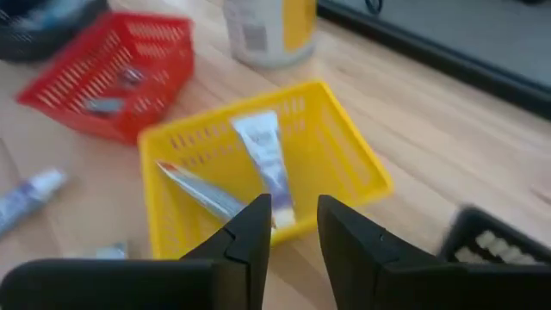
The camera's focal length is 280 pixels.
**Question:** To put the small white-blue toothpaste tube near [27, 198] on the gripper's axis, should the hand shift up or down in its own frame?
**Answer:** down

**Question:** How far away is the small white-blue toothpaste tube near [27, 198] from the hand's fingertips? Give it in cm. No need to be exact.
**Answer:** 26

